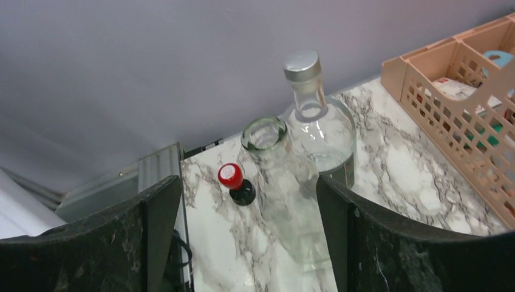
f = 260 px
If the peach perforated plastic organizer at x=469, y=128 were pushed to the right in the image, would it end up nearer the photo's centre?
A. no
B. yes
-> A.
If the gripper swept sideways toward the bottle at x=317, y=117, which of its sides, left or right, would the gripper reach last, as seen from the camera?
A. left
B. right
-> B.
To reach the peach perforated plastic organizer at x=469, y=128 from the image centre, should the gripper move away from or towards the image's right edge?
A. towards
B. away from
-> A.
